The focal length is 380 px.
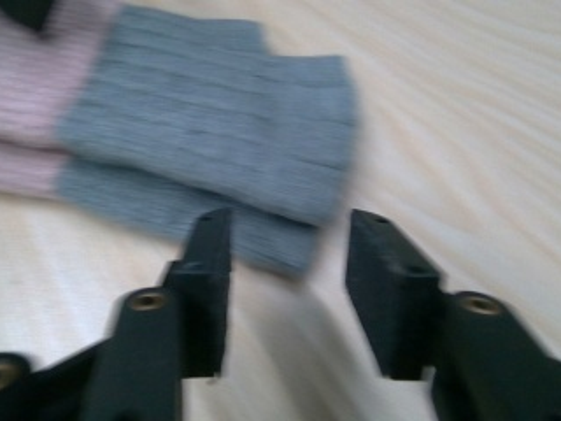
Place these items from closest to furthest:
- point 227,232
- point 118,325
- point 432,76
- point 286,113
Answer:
point 118,325 < point 227,232 < point 286,113 < point 432,76

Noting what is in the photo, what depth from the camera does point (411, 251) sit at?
78 millimetres

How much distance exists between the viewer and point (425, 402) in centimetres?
11.2

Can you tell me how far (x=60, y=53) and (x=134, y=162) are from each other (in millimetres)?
59

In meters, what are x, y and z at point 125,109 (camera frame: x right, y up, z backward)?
(-0.061, 0.040, -0.145)

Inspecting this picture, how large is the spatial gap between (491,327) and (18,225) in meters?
0.158

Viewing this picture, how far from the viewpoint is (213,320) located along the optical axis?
0.072 m

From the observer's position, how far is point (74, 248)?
0.137 m

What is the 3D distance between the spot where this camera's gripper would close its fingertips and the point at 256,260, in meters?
0.024

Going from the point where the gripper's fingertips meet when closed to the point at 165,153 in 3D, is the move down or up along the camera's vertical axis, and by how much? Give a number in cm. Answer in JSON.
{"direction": "up", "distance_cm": 2.7}

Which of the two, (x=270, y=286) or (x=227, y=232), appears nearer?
(x=227, y=232)

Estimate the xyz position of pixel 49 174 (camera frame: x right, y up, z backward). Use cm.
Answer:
(-9.3, 1.5, -14.6)

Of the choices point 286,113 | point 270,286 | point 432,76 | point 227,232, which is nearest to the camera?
point 227,232

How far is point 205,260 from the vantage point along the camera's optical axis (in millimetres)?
74

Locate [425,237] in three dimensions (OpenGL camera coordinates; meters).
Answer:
(0.051, -0.010, -0.140)

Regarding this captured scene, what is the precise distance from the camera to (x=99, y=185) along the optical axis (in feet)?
0.472

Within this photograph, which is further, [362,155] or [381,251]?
[362,155]

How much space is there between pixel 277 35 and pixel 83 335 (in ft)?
0.551

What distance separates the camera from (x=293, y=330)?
0.401 ft

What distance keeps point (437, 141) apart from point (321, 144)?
51 millimetres

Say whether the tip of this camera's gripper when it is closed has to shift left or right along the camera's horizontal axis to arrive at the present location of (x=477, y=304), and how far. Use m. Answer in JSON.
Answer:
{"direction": "right", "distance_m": 0.035}

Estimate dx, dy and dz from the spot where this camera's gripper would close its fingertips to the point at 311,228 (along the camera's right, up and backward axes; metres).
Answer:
(0.010, 0.000, -0.024)

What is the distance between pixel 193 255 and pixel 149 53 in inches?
4.73

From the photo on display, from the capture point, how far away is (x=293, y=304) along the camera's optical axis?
0.127 meters

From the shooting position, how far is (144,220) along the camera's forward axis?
0.138 m
